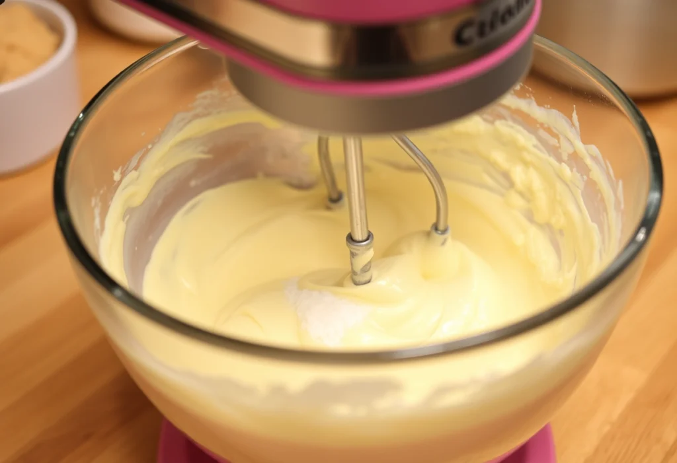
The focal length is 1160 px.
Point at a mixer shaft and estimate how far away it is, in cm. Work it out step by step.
Position in the image: (357, 213)
Opposite edges: (351, 137), (362, 284)
Size in the image = √((362 - 351)² + (284 - 137)²) = 147 px
Physical size ≈ 6.2 cm
Depth = focal length · physical size / size in the image = 1160 · 6.2 / 147 = 48.9 cm
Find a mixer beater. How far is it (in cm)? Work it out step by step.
Position in the image: (359, 205)
Opposite edges: (343, 138), (441, 244)
Size in the image = √((441 - 343)² + (244 - 138)²) = 144 px
Physical size ≈ 6.3 cm
Depth = focal length · physical size / size in the image = 1160 · 6.3 / 144 = 50.8 cm
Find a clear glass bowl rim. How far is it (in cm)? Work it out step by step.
Position in the image: (361, 357)
Opposite edges: (67, 244), (650, 230)
Size in the image = √((650 - 67)² + (244 - 230)²) = 583 px
Physical size ≈ 21.2 cm
Depth = focal length · physical size / size in the image = 1160 · 21.2 / 583 = 42.2 cm
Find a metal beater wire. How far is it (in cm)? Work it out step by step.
Position in the image: (432, 180)
Opposite edges: (403, 135), (448, 232)
Size in the image = √((448 - 403)² + (232 - 135)²) = 107 px
Physical size ≈ 4.8 cm
Depth = focal length · physical size / size in the image = 1160 · 4.8 / 107 = 52.0 cm
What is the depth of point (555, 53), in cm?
50.8
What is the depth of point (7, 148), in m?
0.642
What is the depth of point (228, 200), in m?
0.587
